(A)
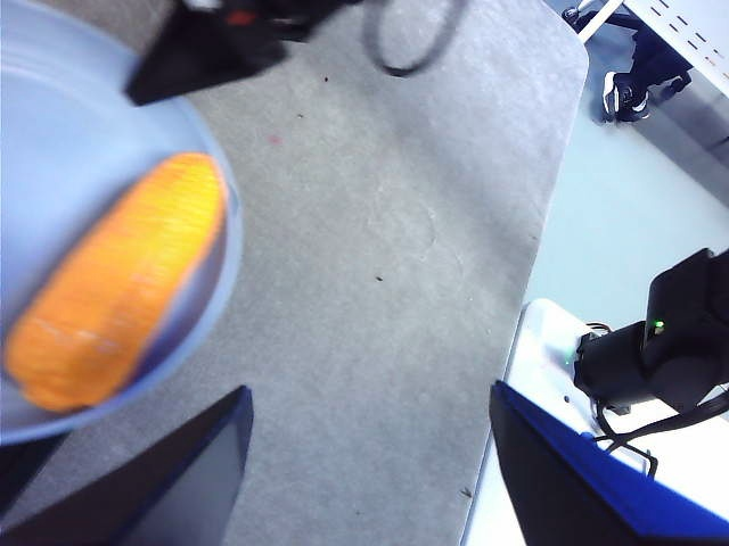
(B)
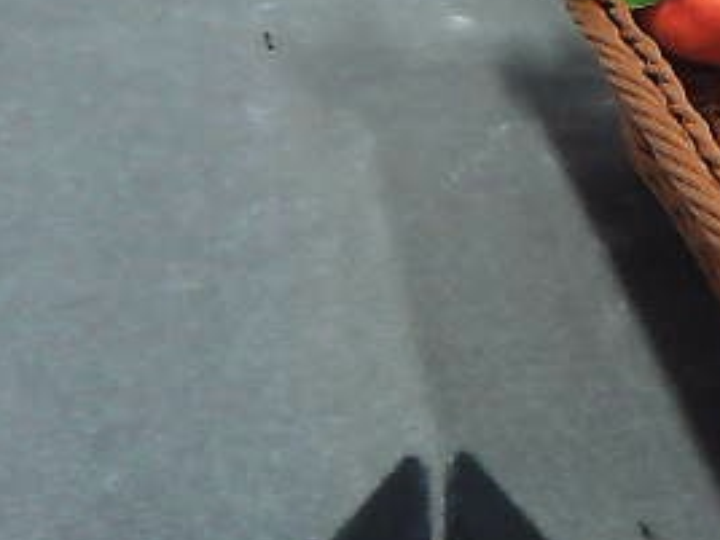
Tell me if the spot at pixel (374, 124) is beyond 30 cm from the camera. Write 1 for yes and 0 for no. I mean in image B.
1
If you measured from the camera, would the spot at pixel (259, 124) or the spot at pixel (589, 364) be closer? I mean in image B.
spot at pixel (589, 364)
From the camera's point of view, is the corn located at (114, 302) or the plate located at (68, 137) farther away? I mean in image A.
plate
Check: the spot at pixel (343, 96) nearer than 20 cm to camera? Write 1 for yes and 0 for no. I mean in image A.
0
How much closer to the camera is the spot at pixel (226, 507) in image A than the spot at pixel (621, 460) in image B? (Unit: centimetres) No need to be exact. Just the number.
19
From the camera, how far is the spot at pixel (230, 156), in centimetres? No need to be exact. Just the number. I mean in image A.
37
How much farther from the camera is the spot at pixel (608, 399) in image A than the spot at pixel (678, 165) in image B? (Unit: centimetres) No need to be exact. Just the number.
13
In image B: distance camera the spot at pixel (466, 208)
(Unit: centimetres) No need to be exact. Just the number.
38
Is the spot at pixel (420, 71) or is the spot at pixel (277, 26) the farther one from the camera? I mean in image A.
spot at pixel (420, 71)
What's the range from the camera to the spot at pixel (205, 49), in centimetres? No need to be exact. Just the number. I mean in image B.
48
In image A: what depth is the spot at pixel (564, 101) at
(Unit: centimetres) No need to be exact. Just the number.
62
